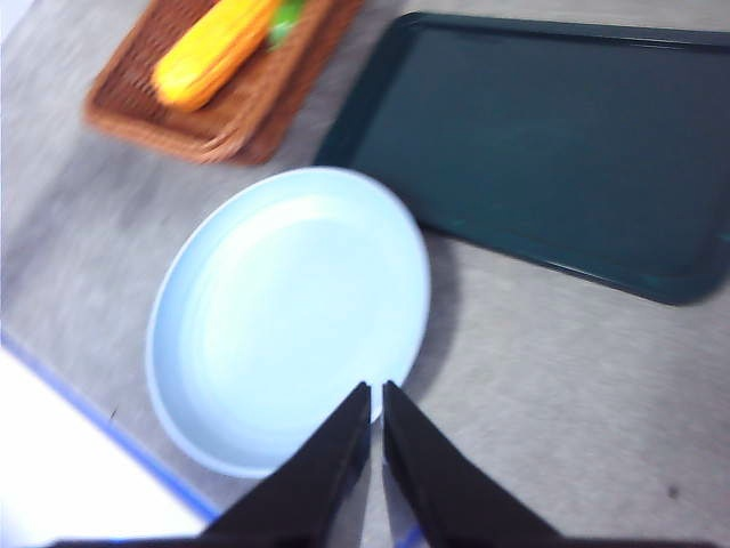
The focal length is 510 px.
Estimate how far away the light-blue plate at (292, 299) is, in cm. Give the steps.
Physical span ≈ 20.1 cm
Edge pixels: (149, 387), (423, 245)
Apparent span = √((423 - 149)² + (387 - 245)²) = 309 px
Depth = focal length × physical span / apparent span = 510 × 20.1 / 309 = 33.2 cm
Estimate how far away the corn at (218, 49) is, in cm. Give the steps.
Physical span ≈ 4.6 cm
Edge pixels: (194, 26), (236, 66)
Apparent span = √((236 - 194)² + (66 - 26)²) = 58 px
Depth = focal length × physical span / apparent span = 510 × 4.6 / 58 = 40.4 cm
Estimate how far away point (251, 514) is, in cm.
7.0
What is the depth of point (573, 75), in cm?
32.6
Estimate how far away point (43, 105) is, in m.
0.597
